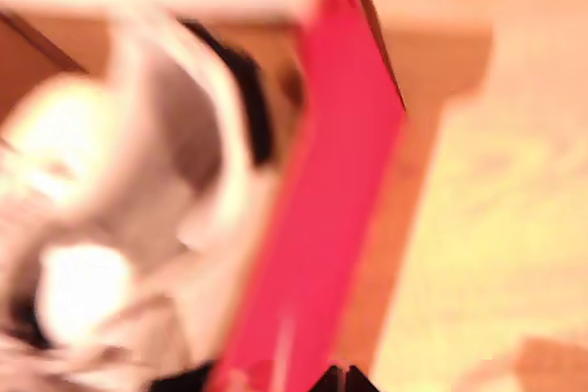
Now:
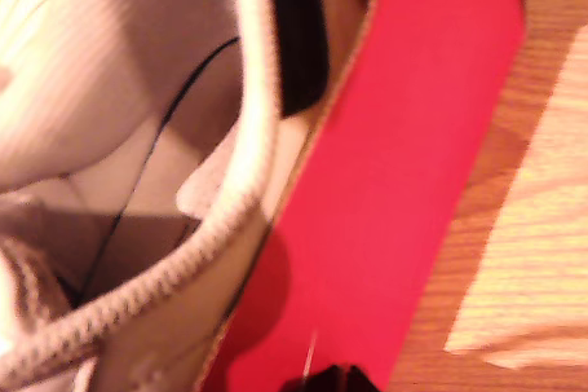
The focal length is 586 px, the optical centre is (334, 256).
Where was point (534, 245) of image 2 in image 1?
[423, 240]
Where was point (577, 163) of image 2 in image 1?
[445, 187]
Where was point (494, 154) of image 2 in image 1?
[395, 186]
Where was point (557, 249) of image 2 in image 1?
[437, 241]
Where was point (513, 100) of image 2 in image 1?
[404, 150]
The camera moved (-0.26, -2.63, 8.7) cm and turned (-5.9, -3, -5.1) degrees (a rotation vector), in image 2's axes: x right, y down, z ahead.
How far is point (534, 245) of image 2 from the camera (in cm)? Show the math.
Same point in image 1: (423, 240)
Lens distortion: small
With the camera's turn undone = (423, 240) rotated by (5.9, 3, 5.1) degrees = (459, 188)
Shift in x = 459 − 534 = -75 px
Pixels from centre = 459 − 334 = 125 px
Depth = (focal length × move right − pixels from centre × move ahead) ÷ shift = (586 × (-0.26) − 125 × 8.7) ÷ (-75) = (-152.36 − 1087.5) ÷ (-75) = -1239.86 ÷ (-75) = 16.5 cm
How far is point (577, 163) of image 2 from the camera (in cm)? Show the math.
Same point in image 1: (445, 187)
Lens distortion: small
With the camera's turn undone = (445, 187) rotated by (5.9, 3, 5.1) degrees = (488, 136)
Shift in x = 488 − 577 = -89 px
Pixels from centre = 488 − 334 = 154 px
Depth = (focal length × move right − pixels from centre × move ahead) ÷ shift = (586 × (-0.26) − 154 × 8.7) ÷ (-89) = (-152.36 − 1339.8) ÷ (-89) = -1492.16 ÷ (-89) = 16.8 cm
